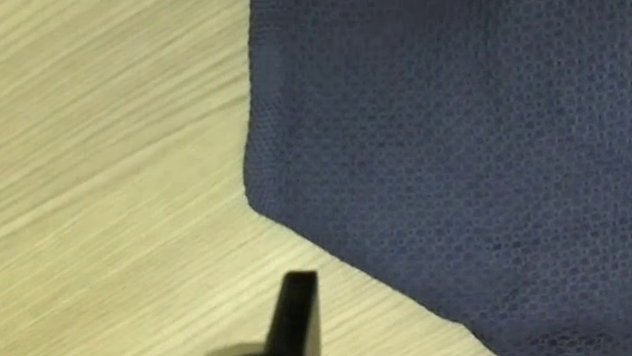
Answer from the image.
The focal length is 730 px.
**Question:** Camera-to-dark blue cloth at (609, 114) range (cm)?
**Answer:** Depth: 29.4 centimeters.

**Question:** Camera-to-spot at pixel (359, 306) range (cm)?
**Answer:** Depth: 36.4 centimeters.

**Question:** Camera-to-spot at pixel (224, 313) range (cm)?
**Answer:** Depth: 37.1 centimeters.

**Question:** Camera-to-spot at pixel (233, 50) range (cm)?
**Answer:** Depth: 34.0 centimeters.

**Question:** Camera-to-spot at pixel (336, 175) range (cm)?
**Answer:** Depth: 32.2 centimeters.

